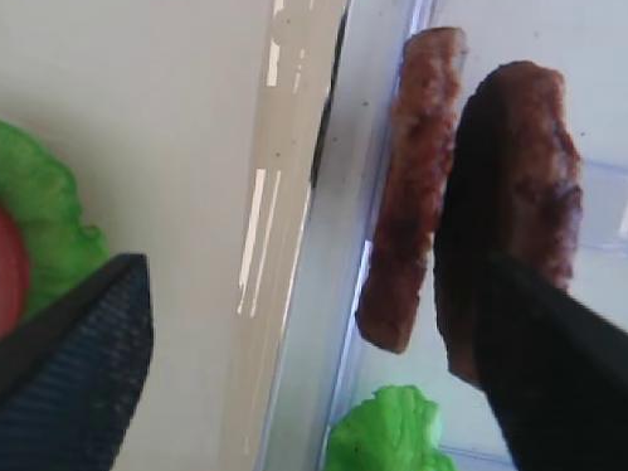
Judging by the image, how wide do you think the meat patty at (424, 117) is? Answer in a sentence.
The real width of the meat patty at (424, 117) is roughly 13 millimeters.
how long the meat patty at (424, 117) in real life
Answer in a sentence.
In real life, the meat patty at (424, 117) is about 83 millimeters long.
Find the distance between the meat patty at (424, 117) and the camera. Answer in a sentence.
The meat patty at (424, 117) appears at a camera distance of 136 millimeters.
